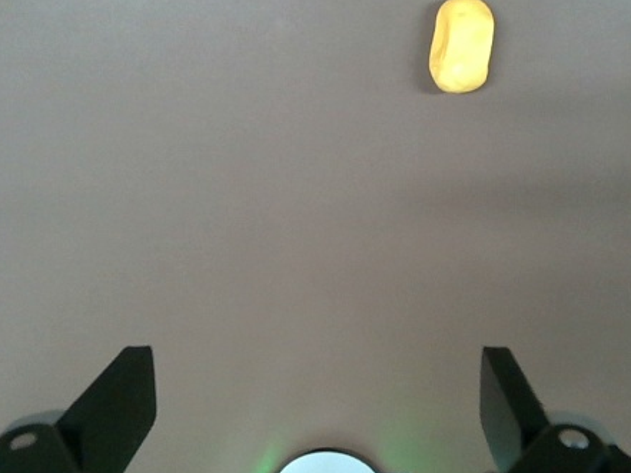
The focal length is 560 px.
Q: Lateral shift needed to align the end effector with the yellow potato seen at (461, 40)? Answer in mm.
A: right by 112
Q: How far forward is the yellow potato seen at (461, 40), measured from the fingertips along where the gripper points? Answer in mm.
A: 375
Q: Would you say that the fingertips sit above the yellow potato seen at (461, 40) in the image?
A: no
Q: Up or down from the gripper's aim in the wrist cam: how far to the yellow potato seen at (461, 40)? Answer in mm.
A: up by 157
